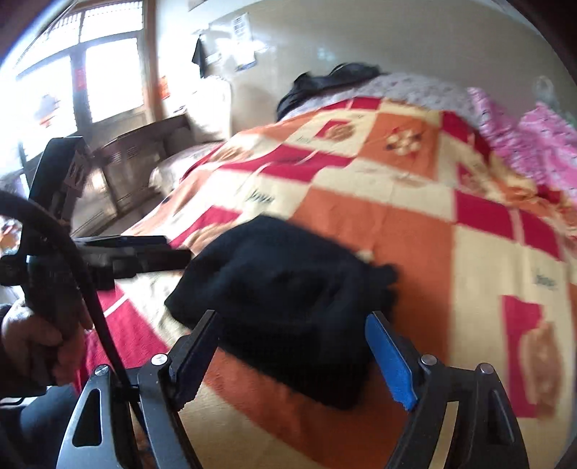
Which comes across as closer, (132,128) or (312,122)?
(312,122)

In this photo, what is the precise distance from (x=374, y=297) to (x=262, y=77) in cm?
173.2

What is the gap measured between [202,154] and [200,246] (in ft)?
3.953

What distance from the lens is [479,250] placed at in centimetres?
23.0

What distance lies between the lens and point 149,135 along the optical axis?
52.33 inches

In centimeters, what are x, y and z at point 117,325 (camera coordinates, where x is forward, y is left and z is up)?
(21.8, 22.9, -9.5)

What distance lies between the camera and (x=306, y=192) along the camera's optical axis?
376mm

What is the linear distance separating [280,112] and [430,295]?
1.208 meters

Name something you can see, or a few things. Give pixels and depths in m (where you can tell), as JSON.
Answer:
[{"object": "checked blanket", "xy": [378, 202], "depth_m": 0.324}, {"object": "bright window", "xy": [101, 76]}, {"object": "dark garment", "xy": [324, 85], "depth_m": 0.848}]

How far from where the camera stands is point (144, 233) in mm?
396

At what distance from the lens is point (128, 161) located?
1316 millimetres

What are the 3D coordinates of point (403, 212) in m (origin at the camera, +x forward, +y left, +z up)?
(0.301, -0.172, 0.062)

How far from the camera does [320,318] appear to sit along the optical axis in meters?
0.177

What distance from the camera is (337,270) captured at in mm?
208

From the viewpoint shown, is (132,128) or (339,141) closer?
(339,141)

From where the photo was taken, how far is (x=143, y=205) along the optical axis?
5.282 feet

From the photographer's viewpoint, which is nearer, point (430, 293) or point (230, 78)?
point (430, 293)

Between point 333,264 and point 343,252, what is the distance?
0.023m
